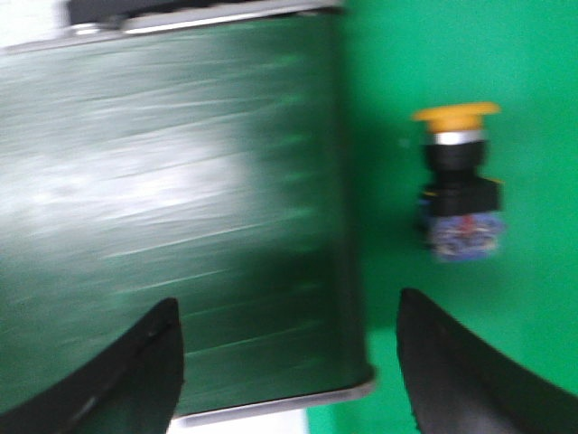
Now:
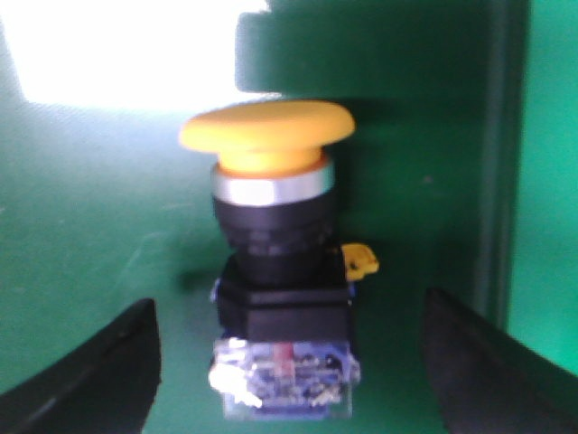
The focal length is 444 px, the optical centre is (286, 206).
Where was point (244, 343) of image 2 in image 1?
moved
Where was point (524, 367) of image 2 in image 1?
on the gripper
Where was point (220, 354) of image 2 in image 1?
moved
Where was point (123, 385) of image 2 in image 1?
on the gripper
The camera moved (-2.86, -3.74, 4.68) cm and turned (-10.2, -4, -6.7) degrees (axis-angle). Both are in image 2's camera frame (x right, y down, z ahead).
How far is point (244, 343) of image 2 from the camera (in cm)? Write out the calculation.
In image 1: it moved, so can't triangulate
Estimated depth ~ 10.7 cm
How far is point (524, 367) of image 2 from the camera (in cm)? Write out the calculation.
In image 1: it moves with the camera, so can't triangulate
Estimated depth ~ 7.7 cm
